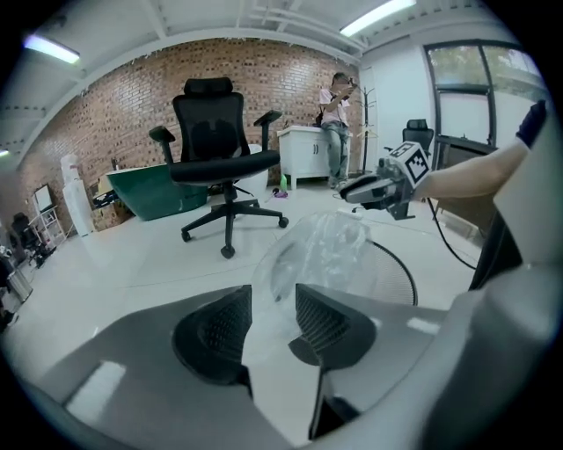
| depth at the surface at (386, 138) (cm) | 171.0 |
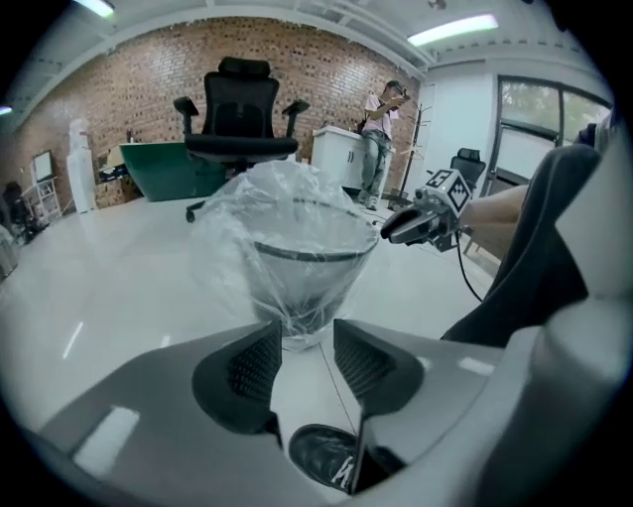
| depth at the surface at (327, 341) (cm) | 33.0 |
